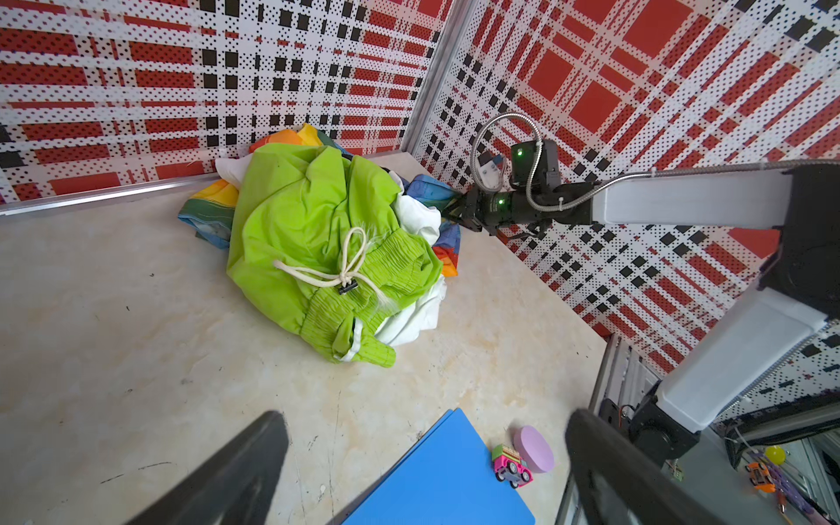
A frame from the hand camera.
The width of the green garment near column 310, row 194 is 10.1 inches.
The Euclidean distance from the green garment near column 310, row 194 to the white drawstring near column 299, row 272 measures 3.9 inches.
